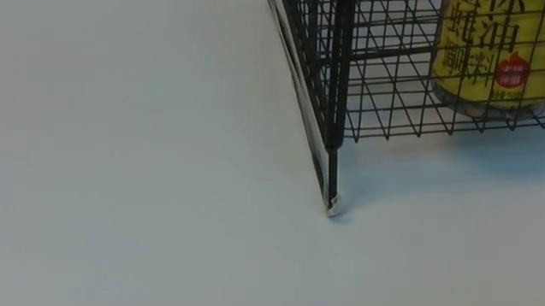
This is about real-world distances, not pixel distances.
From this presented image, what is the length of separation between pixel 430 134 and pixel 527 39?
0.104 meters

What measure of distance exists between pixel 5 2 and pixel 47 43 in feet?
0.237

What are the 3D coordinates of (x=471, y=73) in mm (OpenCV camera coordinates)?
(81, -32, 332)

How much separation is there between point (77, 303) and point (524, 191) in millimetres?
214

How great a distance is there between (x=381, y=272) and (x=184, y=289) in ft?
0.276

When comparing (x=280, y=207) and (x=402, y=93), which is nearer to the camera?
(x=280, y=207)

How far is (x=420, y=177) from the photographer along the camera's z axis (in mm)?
386

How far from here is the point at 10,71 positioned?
46.6 cm

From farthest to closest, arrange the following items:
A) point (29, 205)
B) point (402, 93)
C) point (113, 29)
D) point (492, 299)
point (113, 29) → point (402, 93) → point (29, 205) → point (492, 299)

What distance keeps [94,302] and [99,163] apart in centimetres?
9.8

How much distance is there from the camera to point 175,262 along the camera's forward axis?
0.334 m

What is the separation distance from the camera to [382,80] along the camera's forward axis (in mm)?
448

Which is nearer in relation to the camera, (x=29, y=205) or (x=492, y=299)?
(x=492, y=299)

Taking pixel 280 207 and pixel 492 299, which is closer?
pixel 492 299

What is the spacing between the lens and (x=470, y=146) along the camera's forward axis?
1.339 ft

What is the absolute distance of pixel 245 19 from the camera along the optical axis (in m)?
0.521

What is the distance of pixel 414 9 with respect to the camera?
0.513 m

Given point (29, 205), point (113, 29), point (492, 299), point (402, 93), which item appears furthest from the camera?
point (113, 29)

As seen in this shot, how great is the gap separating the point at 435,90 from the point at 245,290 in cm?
12.3

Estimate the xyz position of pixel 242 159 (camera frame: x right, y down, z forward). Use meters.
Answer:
(-0.015, 0.003, 0.396)

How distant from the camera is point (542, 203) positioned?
37.2cm

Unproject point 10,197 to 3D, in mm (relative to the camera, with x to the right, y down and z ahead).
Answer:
(-128, 21, 369)

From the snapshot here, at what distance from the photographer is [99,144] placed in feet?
1.331
